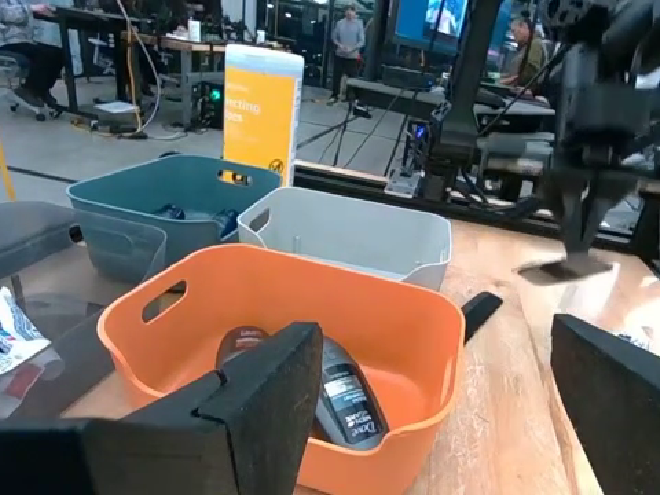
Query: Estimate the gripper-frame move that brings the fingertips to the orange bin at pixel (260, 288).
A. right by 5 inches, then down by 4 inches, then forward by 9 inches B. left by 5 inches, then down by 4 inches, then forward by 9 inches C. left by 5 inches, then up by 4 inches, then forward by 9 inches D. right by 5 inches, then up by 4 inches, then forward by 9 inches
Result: B. left by 5 inches, then down by 4 inches, then forward by 9 inches
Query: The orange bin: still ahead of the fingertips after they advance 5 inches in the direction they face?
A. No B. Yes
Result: B. Yes
